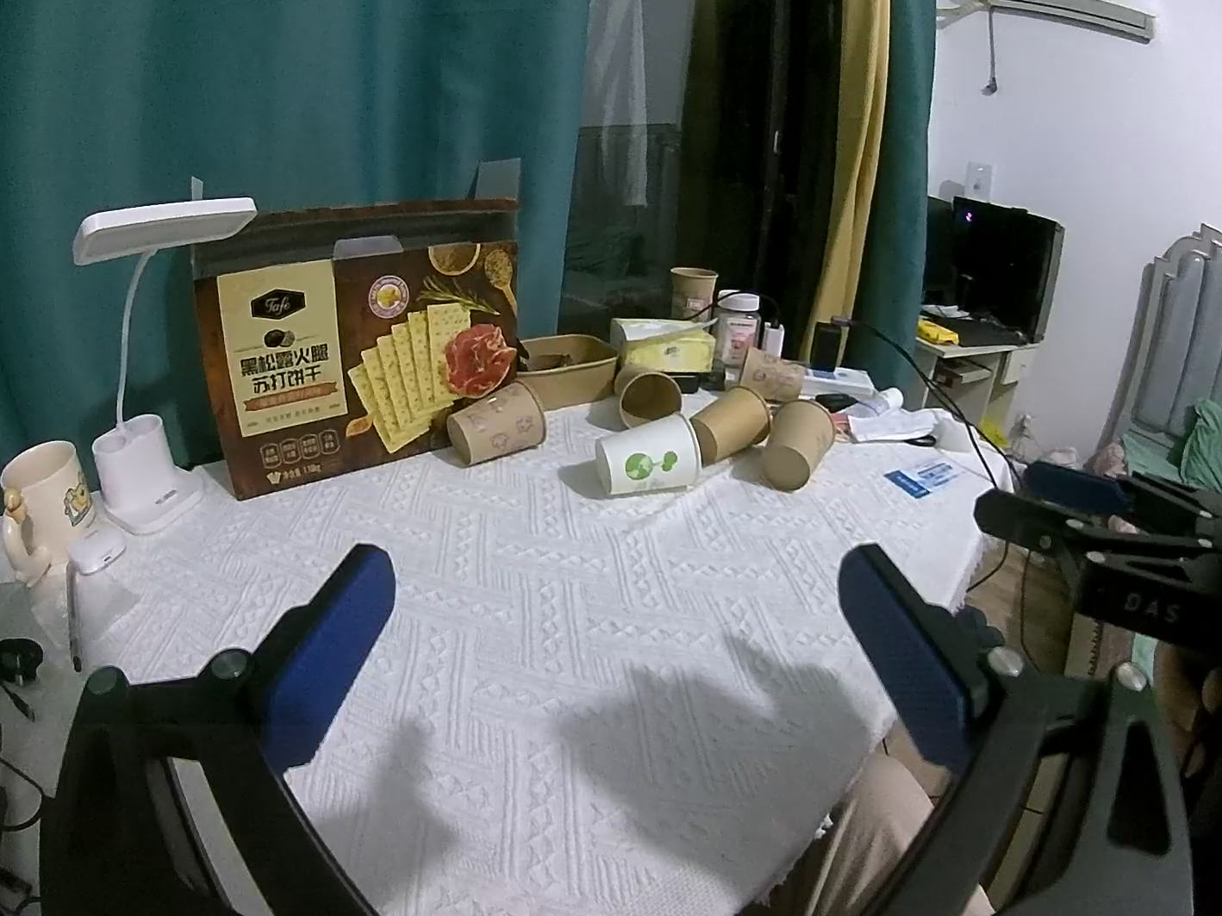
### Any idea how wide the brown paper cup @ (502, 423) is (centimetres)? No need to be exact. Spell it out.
six centimetres

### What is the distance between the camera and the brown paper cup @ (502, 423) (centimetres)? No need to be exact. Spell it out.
fifty-one centimetres

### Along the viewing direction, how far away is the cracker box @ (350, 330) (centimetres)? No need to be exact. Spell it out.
forty-four centimetres

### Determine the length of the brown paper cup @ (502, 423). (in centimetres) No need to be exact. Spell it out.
nine centimetres

